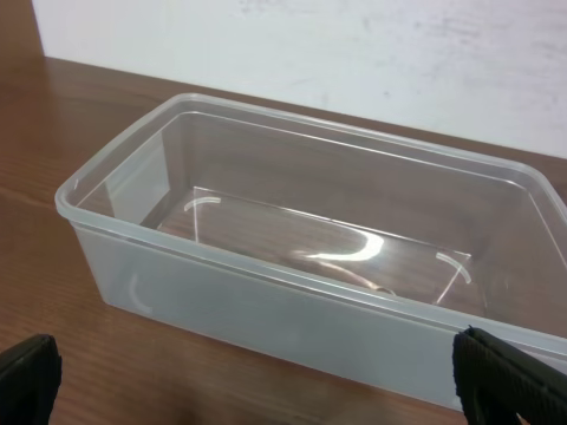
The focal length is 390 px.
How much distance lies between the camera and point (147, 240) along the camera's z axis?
0.677 ft

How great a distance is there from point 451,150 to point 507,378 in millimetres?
286

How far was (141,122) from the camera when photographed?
11.67 inches

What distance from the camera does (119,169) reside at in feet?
0.90

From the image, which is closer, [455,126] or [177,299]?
[177,299]

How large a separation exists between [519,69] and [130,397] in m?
0.58

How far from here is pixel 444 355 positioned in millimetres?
86

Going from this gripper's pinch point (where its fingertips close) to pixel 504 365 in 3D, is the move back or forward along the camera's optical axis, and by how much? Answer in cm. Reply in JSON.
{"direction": "back", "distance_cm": 2.2}

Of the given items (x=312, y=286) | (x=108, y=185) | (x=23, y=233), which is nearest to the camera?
(x=312, y=286)

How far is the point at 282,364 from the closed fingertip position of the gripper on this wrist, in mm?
181

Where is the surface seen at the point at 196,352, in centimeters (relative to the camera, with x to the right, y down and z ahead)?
(-6.0, 9.6, 26.0)

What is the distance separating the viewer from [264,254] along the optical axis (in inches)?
13.46

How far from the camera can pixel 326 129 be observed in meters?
0.33

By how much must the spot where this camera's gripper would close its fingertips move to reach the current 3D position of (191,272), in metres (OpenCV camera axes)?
(-0.047, -0.001, 0.118)

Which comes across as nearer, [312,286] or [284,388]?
[312,286]

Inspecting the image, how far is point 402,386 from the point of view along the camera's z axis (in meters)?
0.25

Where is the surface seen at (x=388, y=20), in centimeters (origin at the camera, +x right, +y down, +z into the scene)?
(13.8, -25.4, 51.2)

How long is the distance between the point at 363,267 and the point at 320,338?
0.419 feet

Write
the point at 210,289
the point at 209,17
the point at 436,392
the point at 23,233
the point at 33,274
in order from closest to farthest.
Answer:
the point at 210,289, the point at 436,392, the point at 33,274, the point at 23,233, the point at 209,17

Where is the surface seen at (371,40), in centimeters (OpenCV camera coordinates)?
(12.0, -23.6, 53.0)

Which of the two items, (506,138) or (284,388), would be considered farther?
(506,138)

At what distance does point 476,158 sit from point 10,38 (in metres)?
0.67

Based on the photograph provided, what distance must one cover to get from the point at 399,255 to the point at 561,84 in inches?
14.53

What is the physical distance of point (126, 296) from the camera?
0.26 metres

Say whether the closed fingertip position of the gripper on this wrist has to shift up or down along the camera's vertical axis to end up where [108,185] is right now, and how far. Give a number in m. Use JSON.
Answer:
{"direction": "up", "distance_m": 0.053}

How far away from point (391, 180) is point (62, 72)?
55.4cm

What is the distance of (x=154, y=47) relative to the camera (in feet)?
1.95
